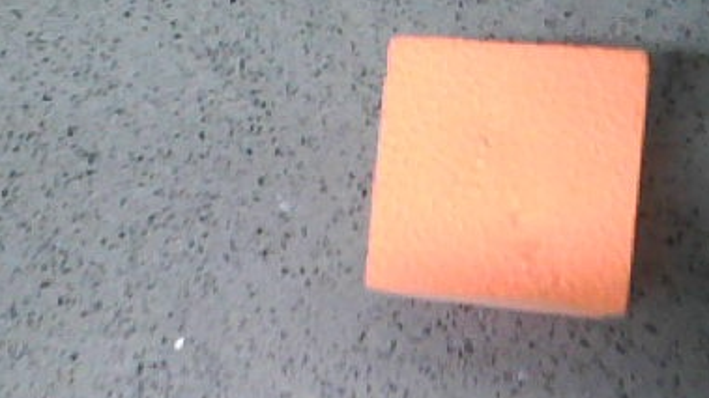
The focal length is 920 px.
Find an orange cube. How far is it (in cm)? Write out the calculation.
Pixel: (509, 142)
Edges: (495, 305), (518, 43)
Apparent size = √((518 - 495)² + (305 - 43)²) = 263 px
Physical size ≈ 6.1 cm
Depth = focal length × physical size / apparent size = 920 × 6.1 / 263 = 21.3 cm
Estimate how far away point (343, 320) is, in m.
0.276
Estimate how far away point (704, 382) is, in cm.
25.7
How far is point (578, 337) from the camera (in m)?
0.264
